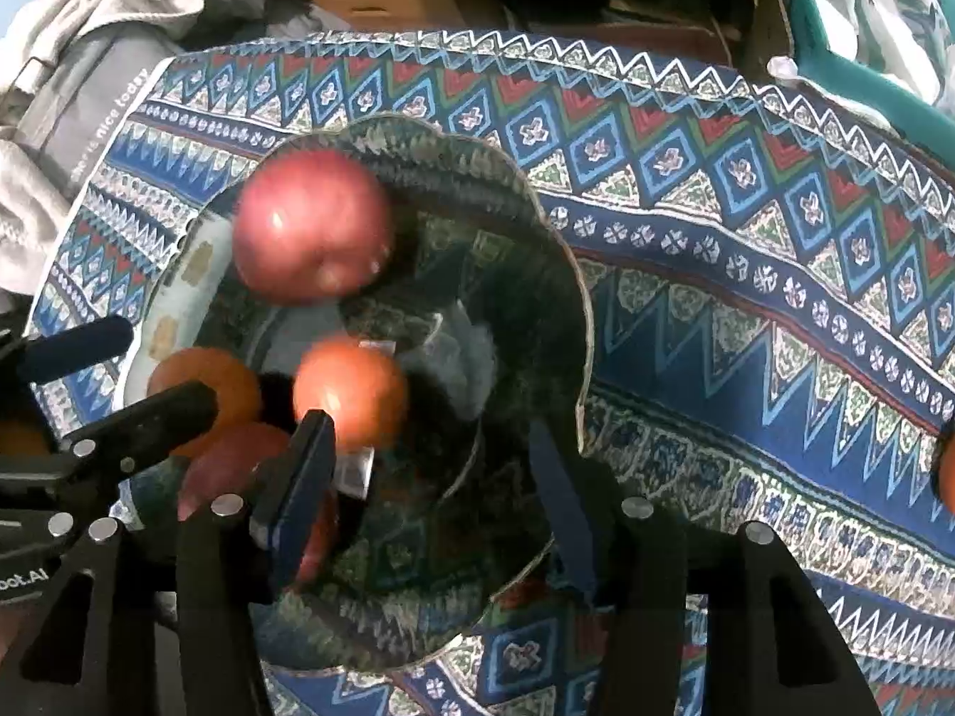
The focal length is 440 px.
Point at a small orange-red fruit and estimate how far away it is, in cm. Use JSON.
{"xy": [353, 390], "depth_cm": 16.1}
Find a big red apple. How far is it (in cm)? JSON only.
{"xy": [310, 226], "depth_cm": 17.0}
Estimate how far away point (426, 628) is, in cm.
14.9
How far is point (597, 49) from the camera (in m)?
0.190
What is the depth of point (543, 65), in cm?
20.1
